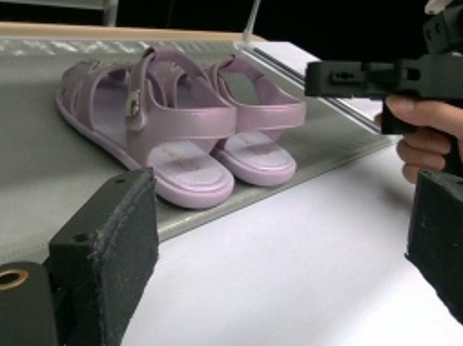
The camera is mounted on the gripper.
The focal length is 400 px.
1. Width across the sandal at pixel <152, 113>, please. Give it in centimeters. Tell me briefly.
The sandal at pixel <152, 113> measures 8.3 centimeters across.
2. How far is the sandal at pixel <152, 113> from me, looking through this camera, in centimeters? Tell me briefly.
In this image, the depth of the sandal at pixel <152, 113> is roughly 22.6 centimeters.
